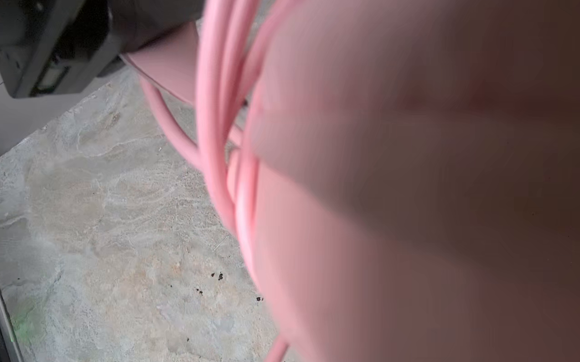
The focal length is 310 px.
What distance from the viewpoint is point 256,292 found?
0.983ft

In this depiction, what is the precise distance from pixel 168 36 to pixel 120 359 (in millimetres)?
288

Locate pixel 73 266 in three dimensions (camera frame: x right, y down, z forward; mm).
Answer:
(-252, 92, 311)

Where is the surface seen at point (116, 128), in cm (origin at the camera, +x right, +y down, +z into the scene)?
(-24.8, -7.0, 41.5)

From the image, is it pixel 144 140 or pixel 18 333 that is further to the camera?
pixel 144 140

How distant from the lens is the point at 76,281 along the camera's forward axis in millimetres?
302

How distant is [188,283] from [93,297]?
10.9cm

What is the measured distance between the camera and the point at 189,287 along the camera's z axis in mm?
301

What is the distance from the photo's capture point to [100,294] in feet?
0.97

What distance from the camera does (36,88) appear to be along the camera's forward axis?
0.11 m

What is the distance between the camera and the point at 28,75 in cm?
9.8

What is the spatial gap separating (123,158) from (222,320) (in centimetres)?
24.6

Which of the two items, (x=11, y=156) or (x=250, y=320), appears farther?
(x=11, y=156)

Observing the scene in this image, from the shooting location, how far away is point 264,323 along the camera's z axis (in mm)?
284

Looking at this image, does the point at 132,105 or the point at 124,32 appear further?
the point at 132,105

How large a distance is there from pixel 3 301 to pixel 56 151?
201 mm

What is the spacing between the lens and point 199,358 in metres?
0.27
